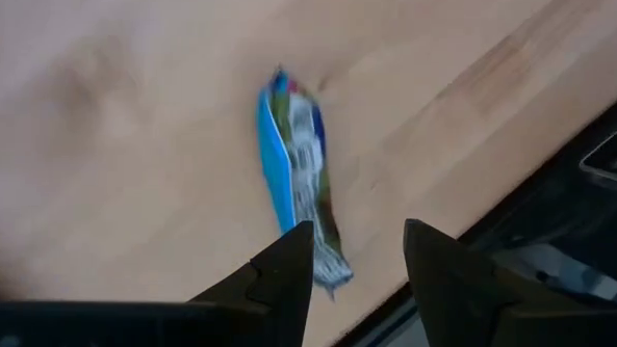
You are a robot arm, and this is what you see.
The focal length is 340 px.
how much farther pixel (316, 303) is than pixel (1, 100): 6.2 cm
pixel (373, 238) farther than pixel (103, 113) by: 5.1 cm
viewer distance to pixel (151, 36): 17.2 cm
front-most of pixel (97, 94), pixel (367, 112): pixel (97, 94)
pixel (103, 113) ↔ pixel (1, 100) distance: 4.3 cm
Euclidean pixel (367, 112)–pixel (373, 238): 8.4 cm
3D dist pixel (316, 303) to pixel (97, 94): 17.9 cm
